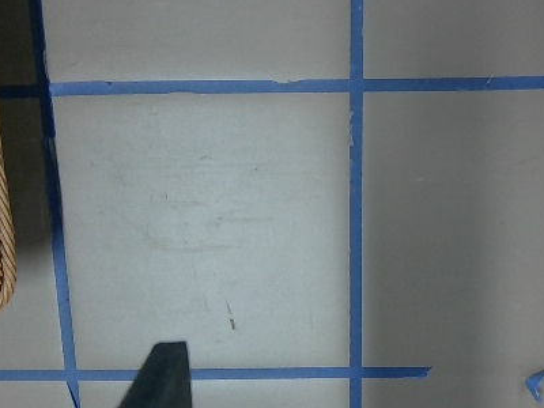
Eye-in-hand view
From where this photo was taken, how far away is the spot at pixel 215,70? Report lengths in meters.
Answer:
I'd say 0.490 m.
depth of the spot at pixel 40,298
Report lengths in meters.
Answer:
0.545 m from the camera.
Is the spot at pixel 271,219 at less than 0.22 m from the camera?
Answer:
No
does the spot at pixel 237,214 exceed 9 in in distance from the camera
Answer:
Yes
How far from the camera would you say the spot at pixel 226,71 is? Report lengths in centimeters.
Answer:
That's 48.9 cm.
